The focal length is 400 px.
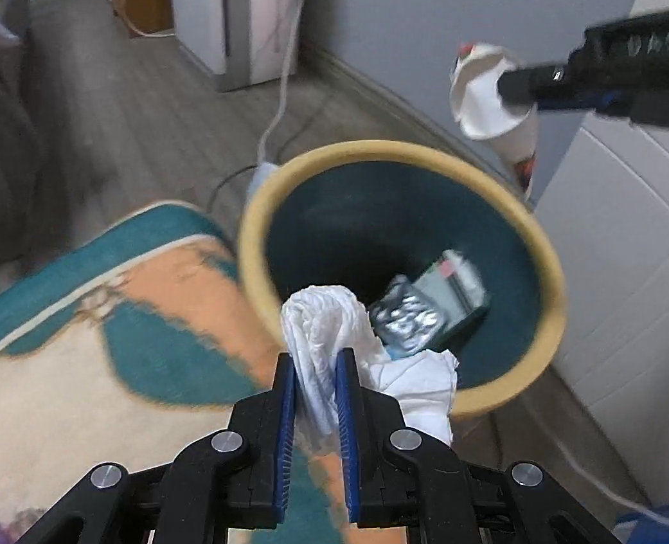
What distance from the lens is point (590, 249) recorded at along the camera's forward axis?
40.7 cm

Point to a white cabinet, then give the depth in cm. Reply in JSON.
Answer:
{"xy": [659, 262], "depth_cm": 32.6}

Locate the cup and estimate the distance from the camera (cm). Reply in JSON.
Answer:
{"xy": [486, 101], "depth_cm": 18.0}

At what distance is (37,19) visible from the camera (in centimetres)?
147.2

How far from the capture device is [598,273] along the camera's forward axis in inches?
16.07

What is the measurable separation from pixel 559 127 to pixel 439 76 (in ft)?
0.880

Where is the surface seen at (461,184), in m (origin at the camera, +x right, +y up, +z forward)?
(0.124, 0.084, 0.364)

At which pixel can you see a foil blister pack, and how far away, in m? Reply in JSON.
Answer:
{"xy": [405, 319], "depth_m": 0.418}

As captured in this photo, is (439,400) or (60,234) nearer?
(439,400)

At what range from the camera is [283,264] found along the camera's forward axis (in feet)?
1.119

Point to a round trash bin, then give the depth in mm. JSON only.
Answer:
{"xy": [254, 204], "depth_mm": 293}

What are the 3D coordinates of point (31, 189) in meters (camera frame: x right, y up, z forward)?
(-0.598, 0.163, 0.601)

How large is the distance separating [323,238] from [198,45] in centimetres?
83.9

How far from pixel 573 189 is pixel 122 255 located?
474 mm

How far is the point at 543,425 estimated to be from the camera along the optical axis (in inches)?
18.89

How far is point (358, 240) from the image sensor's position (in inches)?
16.82

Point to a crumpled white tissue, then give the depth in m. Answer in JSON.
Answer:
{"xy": [328, 332], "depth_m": 0.121}

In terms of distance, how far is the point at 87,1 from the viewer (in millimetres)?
1596

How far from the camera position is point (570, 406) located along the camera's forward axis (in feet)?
1.633

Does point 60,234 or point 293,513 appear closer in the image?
point 293,513

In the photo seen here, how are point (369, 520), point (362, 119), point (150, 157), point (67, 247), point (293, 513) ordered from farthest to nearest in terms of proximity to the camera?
point (362, 119) → point (150, 157) → point (67, 247) → point (293, 513) → point (369, 520)

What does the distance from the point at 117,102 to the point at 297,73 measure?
19.57 inches
